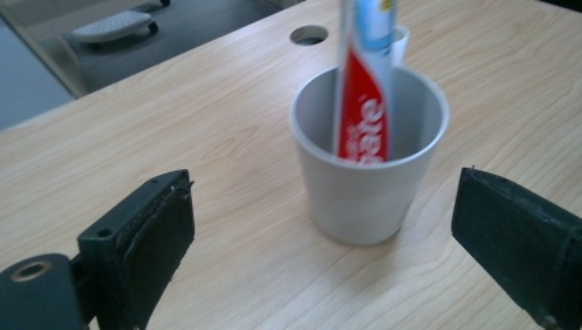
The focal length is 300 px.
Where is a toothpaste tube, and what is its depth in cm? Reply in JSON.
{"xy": [368, 15], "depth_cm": 11.8}
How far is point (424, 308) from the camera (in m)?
0.176
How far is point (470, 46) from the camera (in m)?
0.326
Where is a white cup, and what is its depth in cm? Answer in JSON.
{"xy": [360, 195], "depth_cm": 15.4}
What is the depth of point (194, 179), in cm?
25.8
